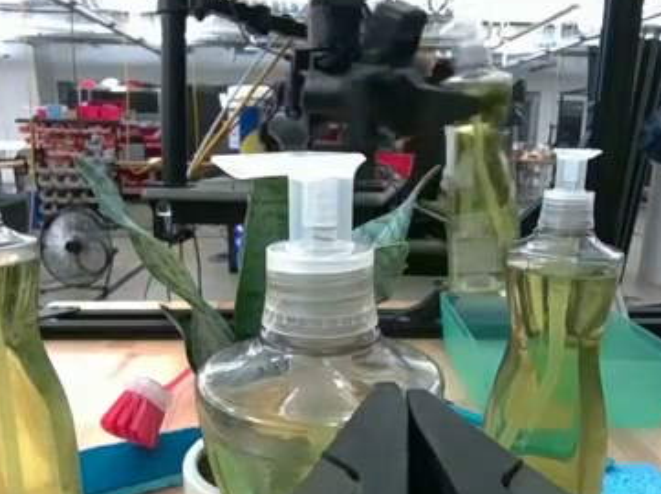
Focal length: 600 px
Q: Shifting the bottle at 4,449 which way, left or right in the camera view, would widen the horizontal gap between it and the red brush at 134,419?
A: Left.
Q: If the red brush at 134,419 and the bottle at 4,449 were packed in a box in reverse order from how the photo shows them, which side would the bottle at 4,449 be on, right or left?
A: Right.
